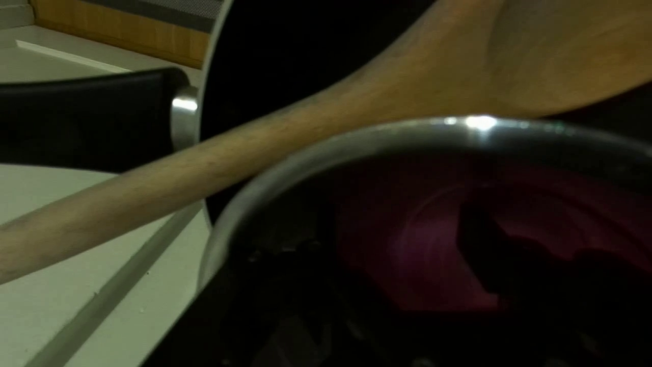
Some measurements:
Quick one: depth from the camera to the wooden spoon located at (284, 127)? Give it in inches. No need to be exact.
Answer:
The wooden spoon located at (284, 127) sits about 4 in away.
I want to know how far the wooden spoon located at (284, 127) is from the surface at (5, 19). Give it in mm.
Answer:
roughly 1499 mm
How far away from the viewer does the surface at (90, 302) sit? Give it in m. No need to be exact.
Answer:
Depth: 0.30 m.
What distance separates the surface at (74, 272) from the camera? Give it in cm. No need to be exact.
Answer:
The camera is 32 cm from the surface at (74, 272).
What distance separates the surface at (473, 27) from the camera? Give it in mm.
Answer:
It's about 105 mm away.
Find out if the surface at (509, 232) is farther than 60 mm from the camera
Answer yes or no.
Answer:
Yes.
